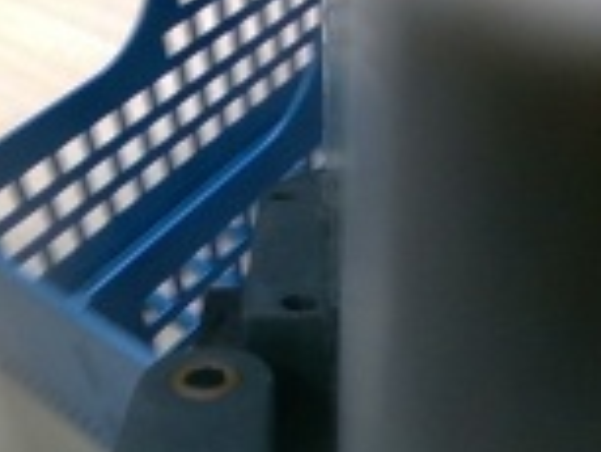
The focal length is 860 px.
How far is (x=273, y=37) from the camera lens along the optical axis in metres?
0.40

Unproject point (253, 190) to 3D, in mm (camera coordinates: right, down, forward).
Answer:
(-16, -12, 289)

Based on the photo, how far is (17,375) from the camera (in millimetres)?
333

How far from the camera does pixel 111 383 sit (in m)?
0.26

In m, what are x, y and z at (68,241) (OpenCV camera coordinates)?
(-0.094, 0.006, 0.348)

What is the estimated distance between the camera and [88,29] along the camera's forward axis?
523 millimetres

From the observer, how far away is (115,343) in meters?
0.23

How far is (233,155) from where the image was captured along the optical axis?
40.9 cm

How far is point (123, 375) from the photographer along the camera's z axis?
246 mm

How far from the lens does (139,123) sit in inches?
13.99

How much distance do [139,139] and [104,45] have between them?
0.17 metres

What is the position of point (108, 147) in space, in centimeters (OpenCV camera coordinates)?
(-7.8, -3.2, 34.6)

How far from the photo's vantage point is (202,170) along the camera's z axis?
1.299 feet
